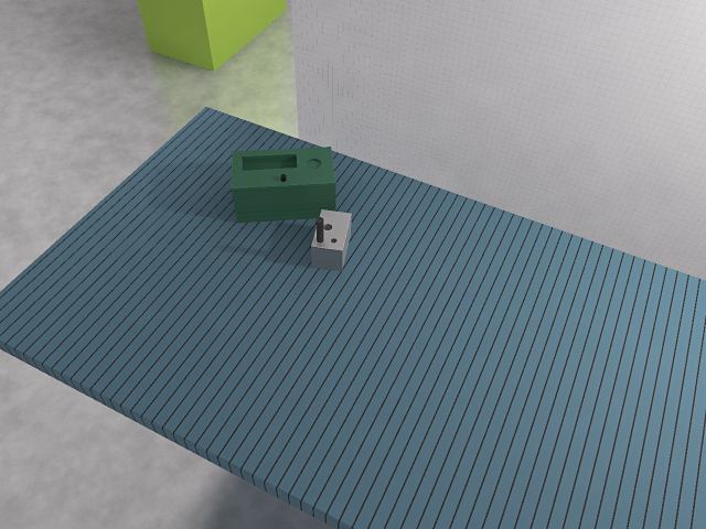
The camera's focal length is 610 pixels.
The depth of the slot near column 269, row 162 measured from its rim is 13 mm.
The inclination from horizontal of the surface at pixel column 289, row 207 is 90°.
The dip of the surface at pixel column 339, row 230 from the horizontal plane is 0°.
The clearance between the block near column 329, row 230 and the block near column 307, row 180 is 25 mm.
